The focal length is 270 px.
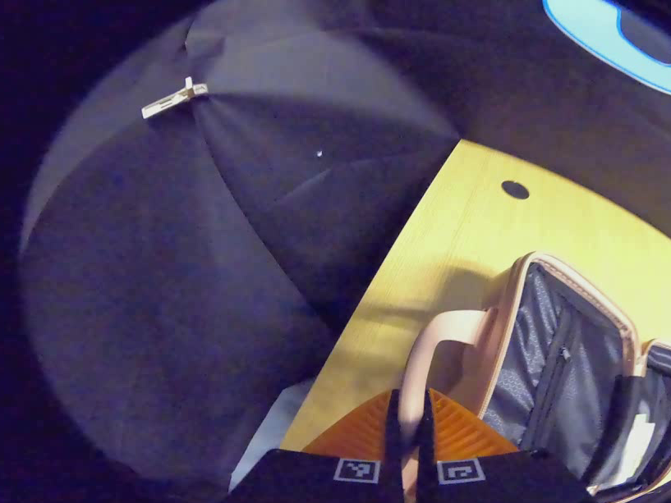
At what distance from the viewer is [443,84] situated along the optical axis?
1.246ft

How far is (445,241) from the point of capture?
0.34m

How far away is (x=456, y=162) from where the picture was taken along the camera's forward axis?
44.6 centimetres

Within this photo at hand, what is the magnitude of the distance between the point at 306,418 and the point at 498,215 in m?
0.42

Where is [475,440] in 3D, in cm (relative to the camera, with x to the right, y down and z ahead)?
(4.8, 8.3, 6.5)

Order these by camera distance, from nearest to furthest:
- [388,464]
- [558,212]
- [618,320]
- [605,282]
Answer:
1. [388,464]
2. [618,320]
3. [605,282]
4. [558,212]

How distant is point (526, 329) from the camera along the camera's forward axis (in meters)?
0.21

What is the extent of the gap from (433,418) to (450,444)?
23 mm

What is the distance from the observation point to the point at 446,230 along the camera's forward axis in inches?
14.00

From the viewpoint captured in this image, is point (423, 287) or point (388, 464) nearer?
point (388, 464)

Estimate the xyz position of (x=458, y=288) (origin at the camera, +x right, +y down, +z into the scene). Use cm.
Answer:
(15.3, 5.2, 29.8)

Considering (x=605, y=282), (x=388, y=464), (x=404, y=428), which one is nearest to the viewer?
(x=388, y=464)

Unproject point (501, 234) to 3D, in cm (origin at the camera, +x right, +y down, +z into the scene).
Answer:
(24.3, -3.4, 33.3)

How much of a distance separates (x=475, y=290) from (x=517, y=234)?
0.14 m

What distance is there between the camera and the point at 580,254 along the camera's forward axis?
0.28m

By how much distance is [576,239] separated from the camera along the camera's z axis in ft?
0.98

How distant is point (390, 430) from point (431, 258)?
282mm

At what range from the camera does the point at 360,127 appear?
0.47 meters

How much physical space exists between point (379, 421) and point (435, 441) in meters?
0.03

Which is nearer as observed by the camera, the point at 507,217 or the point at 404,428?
the point at 404,428

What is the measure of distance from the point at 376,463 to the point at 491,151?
0.60 meters

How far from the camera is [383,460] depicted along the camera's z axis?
0.06m

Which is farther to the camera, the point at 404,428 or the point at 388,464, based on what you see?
the point at 404,428
